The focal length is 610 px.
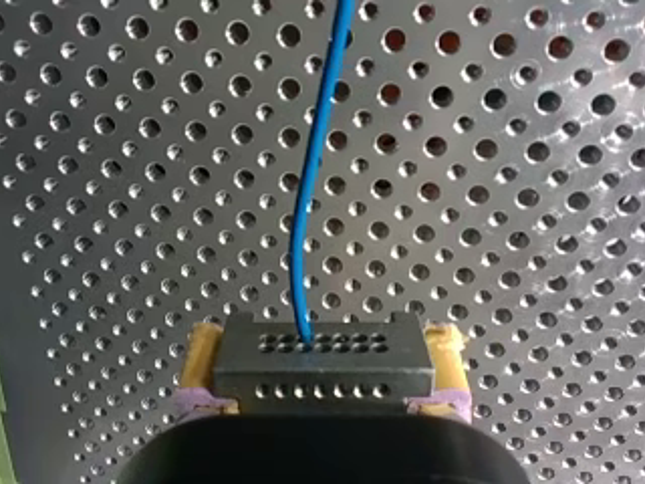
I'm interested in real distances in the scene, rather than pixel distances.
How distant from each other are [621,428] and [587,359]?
0.156 ft

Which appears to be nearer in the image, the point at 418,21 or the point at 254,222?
the point at 418,21

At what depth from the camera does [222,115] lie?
25.2 cm

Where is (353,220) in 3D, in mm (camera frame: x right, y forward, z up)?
(14, 268, 9)

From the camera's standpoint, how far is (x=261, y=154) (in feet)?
0.849

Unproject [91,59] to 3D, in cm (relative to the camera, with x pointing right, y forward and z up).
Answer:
(-9.3, 24.8, 7.4)

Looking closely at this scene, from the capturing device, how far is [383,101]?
243mm

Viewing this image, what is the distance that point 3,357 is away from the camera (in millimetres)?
334

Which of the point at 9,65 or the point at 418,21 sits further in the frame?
the point at 9,65

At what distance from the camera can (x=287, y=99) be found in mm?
246

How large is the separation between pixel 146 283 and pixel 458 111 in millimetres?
167

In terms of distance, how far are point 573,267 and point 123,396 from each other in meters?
0.243

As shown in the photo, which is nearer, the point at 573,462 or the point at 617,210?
the point at 617,210

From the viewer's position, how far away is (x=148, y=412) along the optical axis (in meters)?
0.341

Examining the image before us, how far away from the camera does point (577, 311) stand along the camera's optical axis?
0.909ft

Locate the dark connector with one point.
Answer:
(321, 349)

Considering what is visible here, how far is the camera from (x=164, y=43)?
0.791 ft

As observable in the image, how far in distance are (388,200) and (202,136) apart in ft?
0.277
